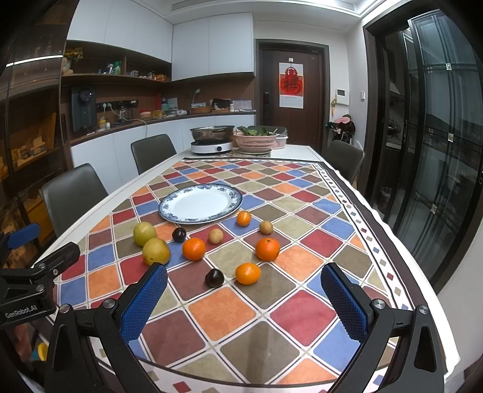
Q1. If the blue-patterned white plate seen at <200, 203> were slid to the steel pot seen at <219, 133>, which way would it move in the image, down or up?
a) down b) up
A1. b)

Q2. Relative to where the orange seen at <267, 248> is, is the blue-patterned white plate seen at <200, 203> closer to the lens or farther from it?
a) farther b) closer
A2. a)

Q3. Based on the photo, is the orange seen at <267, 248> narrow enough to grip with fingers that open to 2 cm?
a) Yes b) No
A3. b)

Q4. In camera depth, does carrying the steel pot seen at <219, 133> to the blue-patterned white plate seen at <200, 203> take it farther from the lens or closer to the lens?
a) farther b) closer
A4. b)

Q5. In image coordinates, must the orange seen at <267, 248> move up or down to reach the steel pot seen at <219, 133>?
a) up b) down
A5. a)

